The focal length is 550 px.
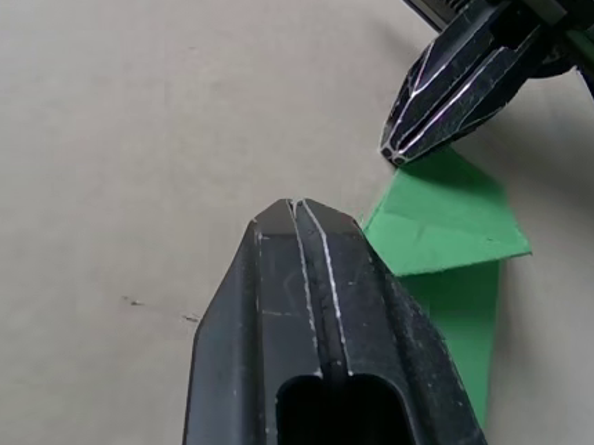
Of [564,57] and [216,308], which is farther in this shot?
[564,57]

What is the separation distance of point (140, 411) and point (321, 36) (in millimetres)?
145

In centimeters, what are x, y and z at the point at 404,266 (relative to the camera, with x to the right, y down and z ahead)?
(2.5, 1.0, 13.1)

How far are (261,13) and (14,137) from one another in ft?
0.340

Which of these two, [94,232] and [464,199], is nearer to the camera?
[94,232]

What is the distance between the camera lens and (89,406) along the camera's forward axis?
0.084m

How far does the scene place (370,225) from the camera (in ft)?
0.458

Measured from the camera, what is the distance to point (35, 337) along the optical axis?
85 millimetres

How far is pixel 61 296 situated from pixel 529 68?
15.7 cm

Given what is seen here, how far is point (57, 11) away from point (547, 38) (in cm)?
15.1

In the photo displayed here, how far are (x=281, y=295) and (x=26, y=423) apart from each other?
0.044 m

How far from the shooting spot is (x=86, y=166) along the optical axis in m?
0.107

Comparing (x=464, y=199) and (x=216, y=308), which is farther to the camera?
(x=464, y=199)

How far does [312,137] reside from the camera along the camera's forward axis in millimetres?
155

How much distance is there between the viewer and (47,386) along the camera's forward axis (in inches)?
3.24

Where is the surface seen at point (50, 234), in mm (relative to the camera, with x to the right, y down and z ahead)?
(-45, 2, 95)

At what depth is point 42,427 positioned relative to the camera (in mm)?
79

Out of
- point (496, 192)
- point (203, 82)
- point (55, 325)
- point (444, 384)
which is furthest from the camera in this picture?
point (496, 192)

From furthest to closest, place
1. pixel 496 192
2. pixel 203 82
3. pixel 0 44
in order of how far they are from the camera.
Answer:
pixel 496 192, pixel 203 82, pixel 0 44

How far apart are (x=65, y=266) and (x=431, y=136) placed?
11.4 centimetres

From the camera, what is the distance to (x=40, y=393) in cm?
8.1

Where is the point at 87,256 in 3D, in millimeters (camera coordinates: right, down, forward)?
(-38, 6, 97)

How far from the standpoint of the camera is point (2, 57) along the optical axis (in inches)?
4.33
